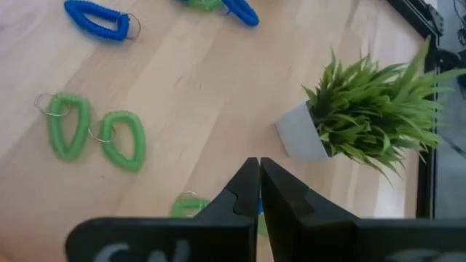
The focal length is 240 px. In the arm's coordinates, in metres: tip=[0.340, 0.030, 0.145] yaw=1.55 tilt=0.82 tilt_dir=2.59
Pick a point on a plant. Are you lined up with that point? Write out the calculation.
Plant: at (373, 110)
Where the gripper would land if lowered vertically: (170, 191)
Gap right in the image ~ 0.124 m
Gap up in the image ~ 0.061 m
Image right, in the arm's axes = (cos(yaw), sin(yaw)) = (cos(1.55), sin(1.55)) = (0.021, 1.000)
Image up, in the arm's axes = (-sin(yaw), cos(yaw)) = (-1.000, 0.021)
Move = gap right * image right + gap up * image up = 0.124 * (0.021, 1.000) + 0.061 * (-1.000, 0.021) = (-0.058, 0.125) m
New position = tip + move = (0.340, 0.030) + (-0.058, 0.125) = (0.282, 0.155) m
Distance to move = sqrt((-0.058)**2 + 0.125**2) = 0.138 m
Lined up (within 0.02 m)? 0.138 >= 0.02, so no
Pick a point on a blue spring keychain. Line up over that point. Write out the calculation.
Blue spring keychain: at (120, 20)
Where the gripper would land if lowered vertically: (170, 191)
Gap right in the image ~ -0.069 m
Gap up in the image ~ 0.164 m
Image right, in the arm's axes = (cos(yaw), sin(yaw)) = (cos(1.55), sin(1.55)) = (0.021, 1.000)
Image up, in the arm's axes = (-sin(yaw), cos(yaw)) = (-1.000, 0.021)
Move = gap right * image right + gap up * image up = -0.069 * (0.021, 1.000) + 0.164 * (-1.000, 0.021) = (-0.165, -0.066) m
New position = tip + move = (0.340, 0.030) + (-0.165, -0.066) = (0.175, -0.036) m
Distance to move = sqrt((-0.165)**2 + (-0.066)**2) = 0.178 m
Lined up before the move (within 0.02 m)? 0.178 >= 0.02, so no
